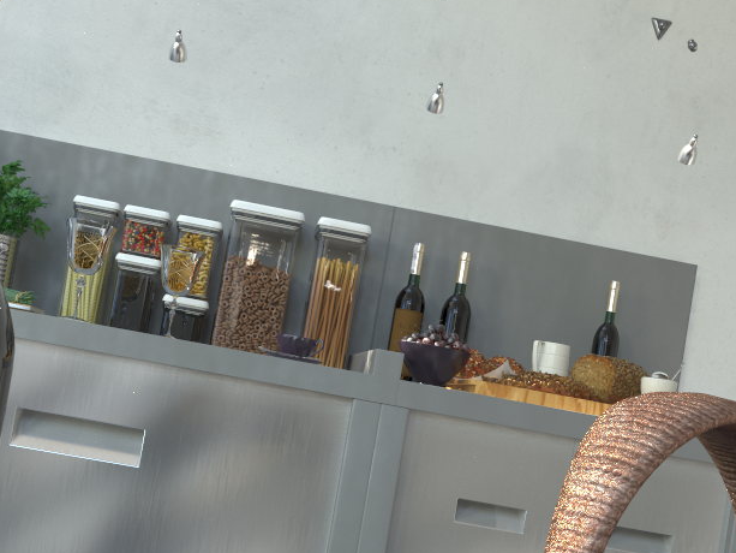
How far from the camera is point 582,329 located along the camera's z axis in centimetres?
260

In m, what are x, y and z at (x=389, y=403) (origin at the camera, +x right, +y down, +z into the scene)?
(0.04, 0.24, 1.97)

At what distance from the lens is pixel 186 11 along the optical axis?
2576mm

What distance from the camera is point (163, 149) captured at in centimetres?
254

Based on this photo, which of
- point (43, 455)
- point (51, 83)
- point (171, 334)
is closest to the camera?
point (43, 455)

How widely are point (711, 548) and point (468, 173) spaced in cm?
106

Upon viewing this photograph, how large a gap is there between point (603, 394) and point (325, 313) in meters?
0.64

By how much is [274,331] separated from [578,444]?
2.44 ft

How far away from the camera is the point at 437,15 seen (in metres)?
2.65

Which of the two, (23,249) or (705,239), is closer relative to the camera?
(23,249)

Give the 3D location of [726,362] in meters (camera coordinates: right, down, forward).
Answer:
(0.89, 0.22, 2.64)

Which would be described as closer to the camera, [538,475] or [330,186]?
[538,475]

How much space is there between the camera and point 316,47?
103 inches

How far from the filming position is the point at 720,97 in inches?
107

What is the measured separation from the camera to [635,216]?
2.65 m

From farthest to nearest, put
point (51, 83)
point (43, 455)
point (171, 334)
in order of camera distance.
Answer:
1. point (51, 83)
2. point (171, 334)
3. point (43, 455)

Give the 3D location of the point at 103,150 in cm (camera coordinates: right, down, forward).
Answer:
(-63, -30, 251)

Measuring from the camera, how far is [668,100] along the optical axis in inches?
106

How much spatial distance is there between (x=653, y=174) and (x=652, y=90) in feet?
0.69

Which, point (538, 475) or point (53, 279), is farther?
point (53, 279)

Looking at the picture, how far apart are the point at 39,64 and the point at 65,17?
5.1 inches

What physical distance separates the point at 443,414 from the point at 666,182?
104cm

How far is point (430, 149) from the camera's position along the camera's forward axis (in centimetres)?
261
